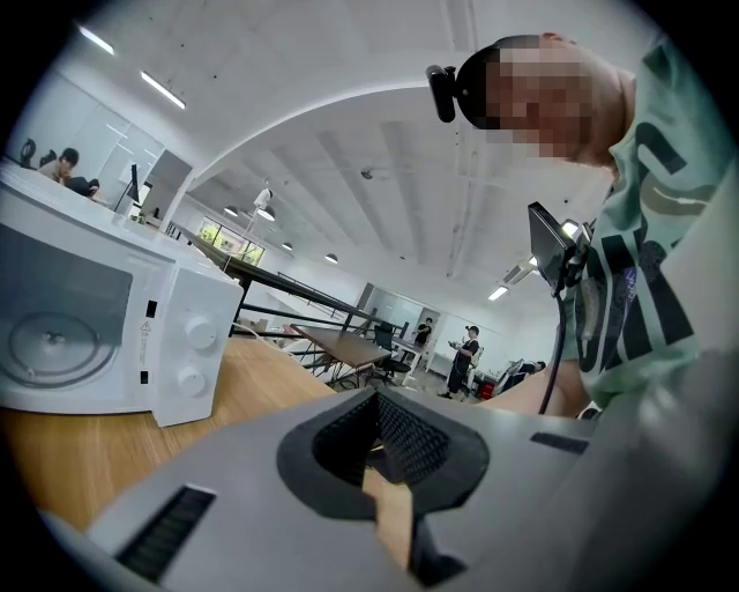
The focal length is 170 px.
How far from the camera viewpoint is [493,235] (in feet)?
10.032

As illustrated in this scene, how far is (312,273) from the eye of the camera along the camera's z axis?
6634 mm

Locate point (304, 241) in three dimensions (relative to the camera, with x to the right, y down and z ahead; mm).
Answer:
(-2873, -2514, 6901)

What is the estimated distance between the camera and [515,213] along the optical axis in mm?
2257

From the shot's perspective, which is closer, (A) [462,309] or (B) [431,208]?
(B) [431,208]

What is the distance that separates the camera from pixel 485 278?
4.845m

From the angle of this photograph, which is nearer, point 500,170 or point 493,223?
point 500,170

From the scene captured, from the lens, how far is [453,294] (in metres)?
5.895

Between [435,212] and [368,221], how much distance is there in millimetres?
2124

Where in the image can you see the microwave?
(92,337)

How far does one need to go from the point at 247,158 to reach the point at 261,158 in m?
0.595

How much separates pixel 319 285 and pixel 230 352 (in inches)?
250.10

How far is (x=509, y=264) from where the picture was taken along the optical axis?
3553 mm

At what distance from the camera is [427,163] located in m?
2.408

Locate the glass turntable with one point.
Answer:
[52,346]

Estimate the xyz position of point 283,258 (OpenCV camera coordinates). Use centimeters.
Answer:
(-378.1, -179.6, 687.5)

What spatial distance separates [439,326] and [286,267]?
6400 millimetres

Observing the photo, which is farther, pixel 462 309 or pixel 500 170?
pixel 462 309

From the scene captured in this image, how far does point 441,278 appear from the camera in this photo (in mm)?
6106
